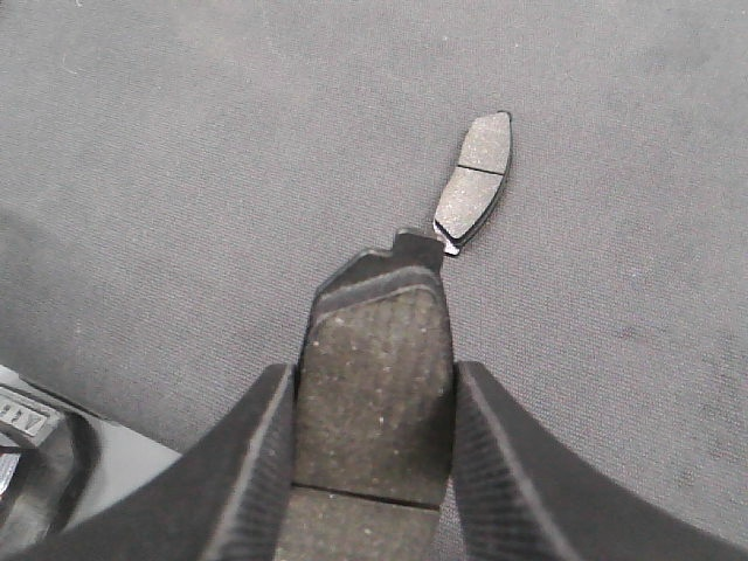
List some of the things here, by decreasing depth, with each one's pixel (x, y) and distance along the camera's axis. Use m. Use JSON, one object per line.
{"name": "metal car part", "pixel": [476, 185], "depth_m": 0.392}
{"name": "metal car part", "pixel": [374, 416], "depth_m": 0.116}

